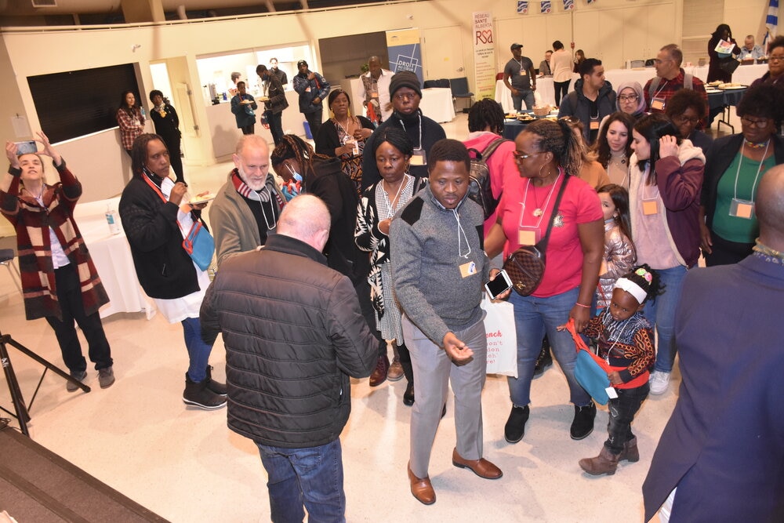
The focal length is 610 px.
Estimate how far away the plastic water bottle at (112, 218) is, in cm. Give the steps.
Opposite edges: (108, 205), (116, 234)
Real size: about 26.6 cm
Size in pixels = sqrt((116 - 108)^2 + (234 - 205)^2) = 30 px
Depth = focal length * real size / size in pixels = 610 * 26.6 / 30 = 540.9 cm
